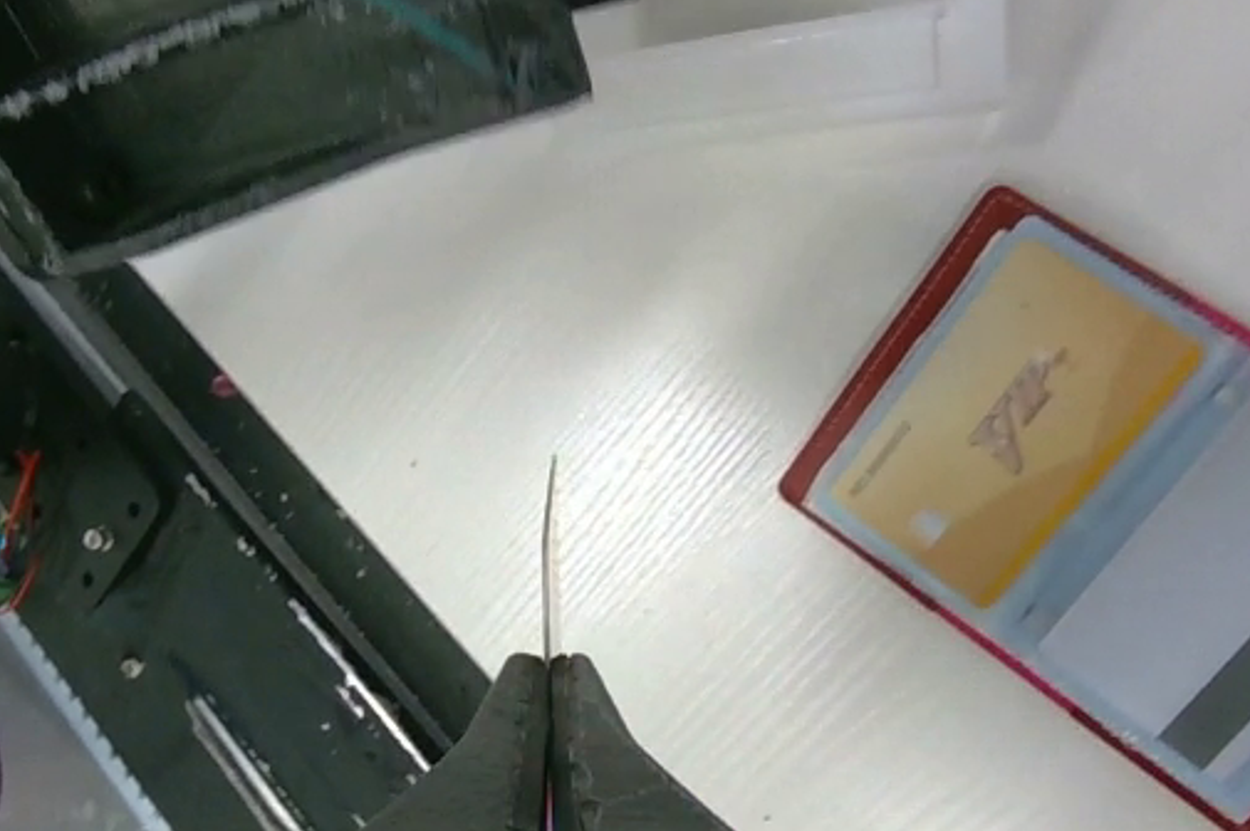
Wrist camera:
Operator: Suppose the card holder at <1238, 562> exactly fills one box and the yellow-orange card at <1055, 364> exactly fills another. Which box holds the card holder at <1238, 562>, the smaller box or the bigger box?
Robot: The bigger box
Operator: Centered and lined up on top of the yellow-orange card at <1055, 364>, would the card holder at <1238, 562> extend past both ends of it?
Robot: Yes
